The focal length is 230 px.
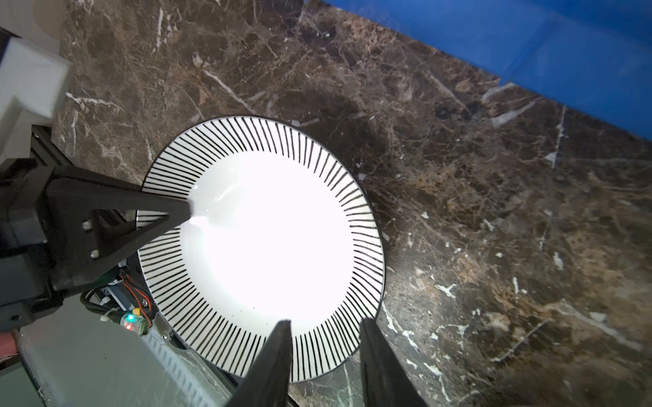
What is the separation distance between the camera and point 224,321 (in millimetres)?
217

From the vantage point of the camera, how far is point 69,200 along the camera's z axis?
0.457 ft

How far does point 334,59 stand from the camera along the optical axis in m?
0.185

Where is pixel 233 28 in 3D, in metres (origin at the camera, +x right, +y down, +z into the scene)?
(-0.090, -0.157, 0.221)

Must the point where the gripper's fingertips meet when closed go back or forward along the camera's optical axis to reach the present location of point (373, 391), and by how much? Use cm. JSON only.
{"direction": "back", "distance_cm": 2.3}

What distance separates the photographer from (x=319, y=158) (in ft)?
0.515

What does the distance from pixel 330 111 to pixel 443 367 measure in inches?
8.22

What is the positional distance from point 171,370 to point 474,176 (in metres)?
0.418

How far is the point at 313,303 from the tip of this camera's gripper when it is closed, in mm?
110

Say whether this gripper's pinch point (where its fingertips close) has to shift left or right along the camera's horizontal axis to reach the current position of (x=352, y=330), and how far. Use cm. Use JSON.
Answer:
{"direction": "right", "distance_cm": 2.1}

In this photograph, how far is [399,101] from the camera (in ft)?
0.554

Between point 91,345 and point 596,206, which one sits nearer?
point 596,206

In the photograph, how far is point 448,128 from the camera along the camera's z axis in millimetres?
158

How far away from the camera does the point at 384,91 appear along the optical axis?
0.565 ft

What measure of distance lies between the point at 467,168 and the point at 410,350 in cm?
13.9

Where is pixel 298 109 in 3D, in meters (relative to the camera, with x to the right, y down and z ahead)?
(-0.025, -0.077, 0.202)

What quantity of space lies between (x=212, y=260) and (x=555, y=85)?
27.9 centimetres

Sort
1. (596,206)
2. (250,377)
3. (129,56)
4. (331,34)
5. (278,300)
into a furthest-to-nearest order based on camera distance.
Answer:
(129,56), (278,300), (331,34), (596,206), (250,377)

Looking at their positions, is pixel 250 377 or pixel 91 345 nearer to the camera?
pixel 250 377

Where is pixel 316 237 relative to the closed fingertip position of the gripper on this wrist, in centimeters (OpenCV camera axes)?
(-0.7, -2.2, 9.5)

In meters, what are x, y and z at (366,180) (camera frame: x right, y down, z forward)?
(0.032, -0.016, 0.184)

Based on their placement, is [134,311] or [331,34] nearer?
[331,34]

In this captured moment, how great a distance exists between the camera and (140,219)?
0.619ft

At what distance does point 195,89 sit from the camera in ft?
0.815

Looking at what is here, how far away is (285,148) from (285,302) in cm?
13.0

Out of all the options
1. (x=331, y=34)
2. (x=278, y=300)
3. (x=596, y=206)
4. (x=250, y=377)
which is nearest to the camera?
(x=250, y=377)

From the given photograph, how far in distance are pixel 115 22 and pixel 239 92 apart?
0.228m
